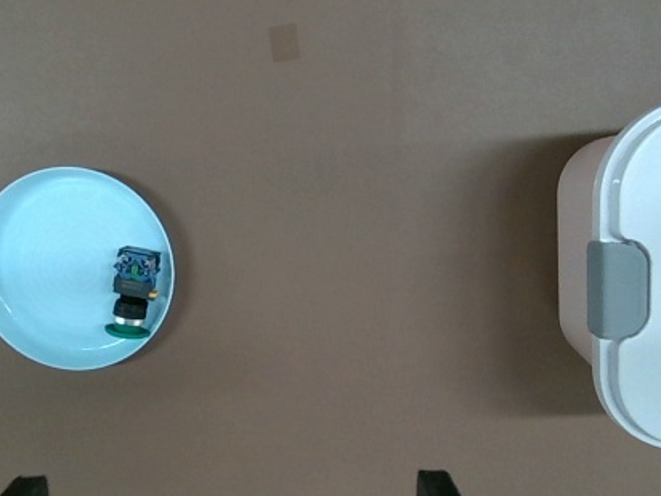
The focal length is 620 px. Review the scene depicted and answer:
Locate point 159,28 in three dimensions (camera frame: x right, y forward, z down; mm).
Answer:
(-148, 526, -190)

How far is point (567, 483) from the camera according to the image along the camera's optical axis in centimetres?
60.4

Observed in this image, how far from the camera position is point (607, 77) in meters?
0.552

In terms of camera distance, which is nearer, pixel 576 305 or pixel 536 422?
pixel 576 305

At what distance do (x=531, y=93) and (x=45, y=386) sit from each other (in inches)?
20.28

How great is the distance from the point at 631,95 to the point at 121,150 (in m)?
0.446

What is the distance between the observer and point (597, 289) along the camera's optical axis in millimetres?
422

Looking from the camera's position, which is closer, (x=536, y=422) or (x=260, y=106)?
(x=260, y=106)

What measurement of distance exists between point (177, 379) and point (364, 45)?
1.131ft

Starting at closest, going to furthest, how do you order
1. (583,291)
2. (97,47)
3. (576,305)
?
(583,291) < (576,305) < (97,47)

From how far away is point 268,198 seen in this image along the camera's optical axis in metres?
0.552

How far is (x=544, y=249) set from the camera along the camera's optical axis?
57.1 centimetres

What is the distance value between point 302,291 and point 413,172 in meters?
0.144

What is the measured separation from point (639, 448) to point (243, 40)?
0.519 m

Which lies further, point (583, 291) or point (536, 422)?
point (536, 422)

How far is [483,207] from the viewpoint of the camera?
563mm

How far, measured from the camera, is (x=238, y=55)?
0.533 metres

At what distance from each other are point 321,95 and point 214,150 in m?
0.105

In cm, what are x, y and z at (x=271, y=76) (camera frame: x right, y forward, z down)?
(-5.2, 53.7, -14.9)

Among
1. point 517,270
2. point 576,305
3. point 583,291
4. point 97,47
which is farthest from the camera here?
point 517,270

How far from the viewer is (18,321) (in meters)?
0.550

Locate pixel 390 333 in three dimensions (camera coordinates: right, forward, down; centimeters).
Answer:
(5.4, 57.5, 7.8)

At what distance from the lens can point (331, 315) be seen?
0.570 meters
